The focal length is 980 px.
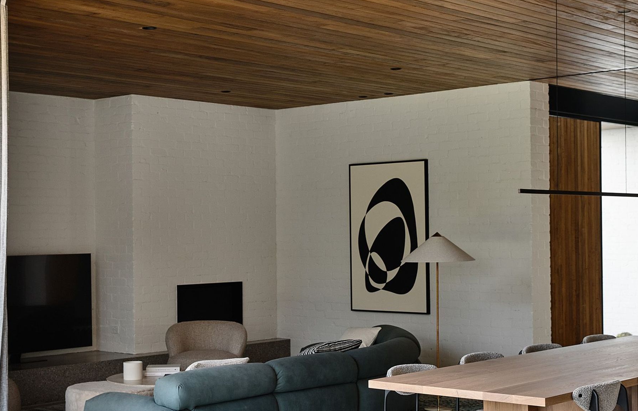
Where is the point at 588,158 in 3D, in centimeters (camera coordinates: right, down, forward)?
(273, -47, 1005)

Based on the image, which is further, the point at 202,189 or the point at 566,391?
the point at 202,189

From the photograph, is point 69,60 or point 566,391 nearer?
point 566,391

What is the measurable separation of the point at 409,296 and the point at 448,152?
1459 mm

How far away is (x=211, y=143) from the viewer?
10.00m

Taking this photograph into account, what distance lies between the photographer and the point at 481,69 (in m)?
8.15

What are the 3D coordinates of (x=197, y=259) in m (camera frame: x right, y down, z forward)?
(-1.23, 0.55, 9.84)

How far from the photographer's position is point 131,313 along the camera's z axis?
9.21 meters

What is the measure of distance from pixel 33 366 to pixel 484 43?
4682 millimetres

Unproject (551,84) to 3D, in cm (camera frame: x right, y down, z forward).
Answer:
(215, -112, 917)

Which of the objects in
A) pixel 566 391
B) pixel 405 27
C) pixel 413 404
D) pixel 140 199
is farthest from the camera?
pixel 140 199

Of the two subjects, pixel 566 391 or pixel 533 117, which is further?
pixel 533 117

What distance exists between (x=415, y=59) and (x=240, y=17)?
1.99m

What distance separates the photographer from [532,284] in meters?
8.84

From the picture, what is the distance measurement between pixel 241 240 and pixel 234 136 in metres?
1.10

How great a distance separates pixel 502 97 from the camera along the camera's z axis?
9.01 metres

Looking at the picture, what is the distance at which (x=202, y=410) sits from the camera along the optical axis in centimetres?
588

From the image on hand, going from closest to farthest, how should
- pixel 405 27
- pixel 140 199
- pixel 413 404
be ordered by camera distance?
pixel 405 27, pixel 413 404, pixel 140 199

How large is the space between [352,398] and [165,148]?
3.75m

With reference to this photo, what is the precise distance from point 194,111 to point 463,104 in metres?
2.68

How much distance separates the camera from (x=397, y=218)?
9695 mm

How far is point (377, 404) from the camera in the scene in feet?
23.2

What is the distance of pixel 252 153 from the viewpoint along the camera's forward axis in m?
10.4
